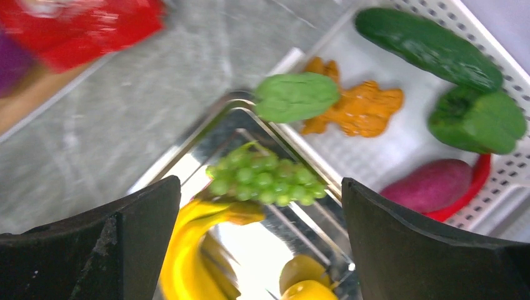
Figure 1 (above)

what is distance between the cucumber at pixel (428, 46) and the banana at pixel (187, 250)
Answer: Around 33.9 centimetres
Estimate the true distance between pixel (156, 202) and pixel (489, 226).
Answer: Around 35.4 centimetres
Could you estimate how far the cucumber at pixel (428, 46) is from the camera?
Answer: Around 28.6 centimetres
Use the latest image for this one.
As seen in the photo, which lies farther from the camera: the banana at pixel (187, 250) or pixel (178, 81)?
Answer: Pixel (178, 81)
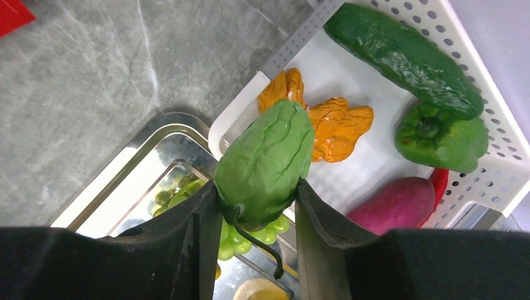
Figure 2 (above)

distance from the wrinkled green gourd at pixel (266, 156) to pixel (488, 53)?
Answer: Around 22.9 centimetres
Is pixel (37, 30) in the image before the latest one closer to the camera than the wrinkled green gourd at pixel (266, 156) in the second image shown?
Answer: No
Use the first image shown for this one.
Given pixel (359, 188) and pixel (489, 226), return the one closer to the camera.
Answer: Pixel (359, 188)
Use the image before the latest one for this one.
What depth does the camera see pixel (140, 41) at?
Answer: Around 30.7 centimetres
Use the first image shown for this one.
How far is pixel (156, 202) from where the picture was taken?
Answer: Around 11.7 centimetres
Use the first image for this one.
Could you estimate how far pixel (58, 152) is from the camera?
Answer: Around 34.9 centimetres
